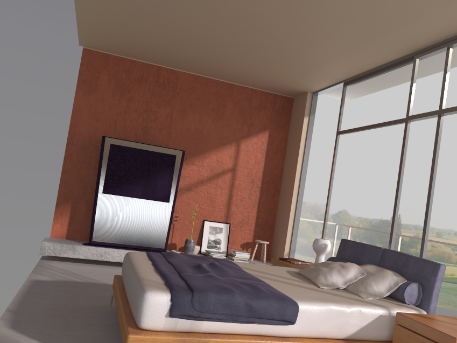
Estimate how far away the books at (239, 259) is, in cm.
766.6
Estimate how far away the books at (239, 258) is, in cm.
764.3
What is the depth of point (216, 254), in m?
7.529
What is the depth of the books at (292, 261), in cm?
588.4
